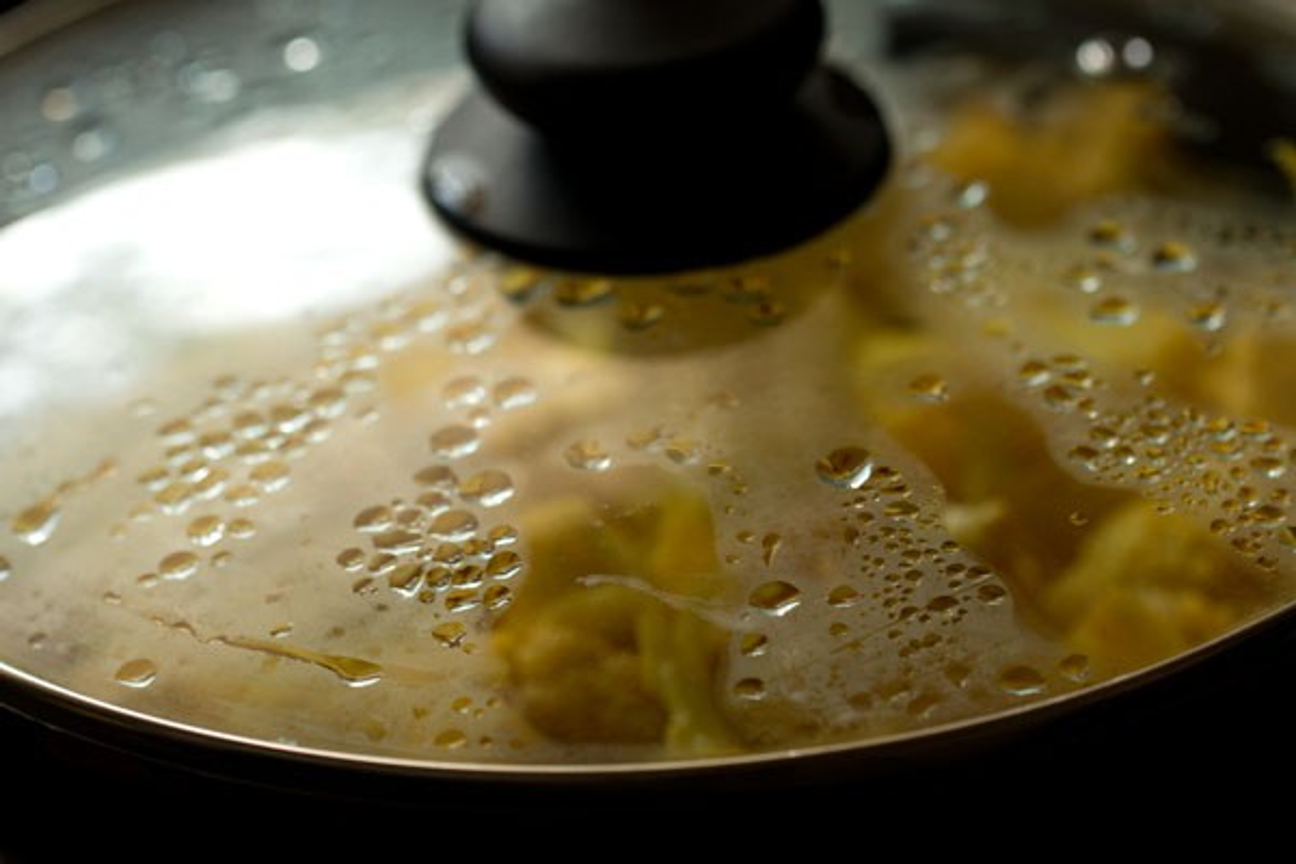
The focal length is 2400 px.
Looking through the camera, the cauliflower floret located at (618, 621) is about 38.6 cm away.
The real-world width of the cauliflower floret located at (618, 621) is close to 4.2 cm.
